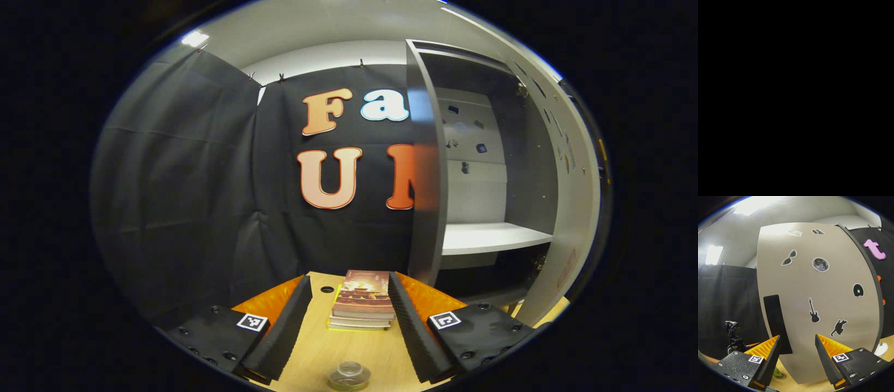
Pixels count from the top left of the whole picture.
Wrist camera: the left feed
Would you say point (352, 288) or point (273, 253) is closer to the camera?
point (352, 288)

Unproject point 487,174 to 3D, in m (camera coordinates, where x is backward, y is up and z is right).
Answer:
(-0.479, 0.098, 0.508)

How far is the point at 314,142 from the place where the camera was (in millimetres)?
824

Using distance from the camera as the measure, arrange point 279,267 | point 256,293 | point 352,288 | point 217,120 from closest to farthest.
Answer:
point 352,288, point 217,120, point 256,293, point 279,267

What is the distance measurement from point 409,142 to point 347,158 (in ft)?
0.948

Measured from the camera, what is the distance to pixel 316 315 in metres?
0.447

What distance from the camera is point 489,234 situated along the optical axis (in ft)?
1.035

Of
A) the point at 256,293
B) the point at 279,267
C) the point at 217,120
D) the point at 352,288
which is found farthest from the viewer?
the point at 279,267

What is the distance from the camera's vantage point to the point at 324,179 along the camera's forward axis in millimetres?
806

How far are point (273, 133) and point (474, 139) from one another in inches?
39.24

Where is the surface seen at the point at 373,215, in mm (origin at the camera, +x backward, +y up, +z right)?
(-743, -87, 109)

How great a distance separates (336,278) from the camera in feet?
2.428

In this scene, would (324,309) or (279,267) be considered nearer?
(324,309)

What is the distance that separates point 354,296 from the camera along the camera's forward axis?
425 mm

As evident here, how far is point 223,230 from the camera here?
2.077 feet

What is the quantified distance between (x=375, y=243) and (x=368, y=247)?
4.4 cm

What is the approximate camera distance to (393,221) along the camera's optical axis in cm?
72.0

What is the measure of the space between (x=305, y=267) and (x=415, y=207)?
694 millimetres

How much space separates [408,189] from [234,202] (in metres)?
0.797

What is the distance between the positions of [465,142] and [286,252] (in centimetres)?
104.5

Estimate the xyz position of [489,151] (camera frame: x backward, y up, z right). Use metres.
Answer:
(-0.477, 0.200, 0.532)

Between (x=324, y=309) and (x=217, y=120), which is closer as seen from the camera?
(x=324, y=309)

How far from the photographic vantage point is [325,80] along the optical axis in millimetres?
843
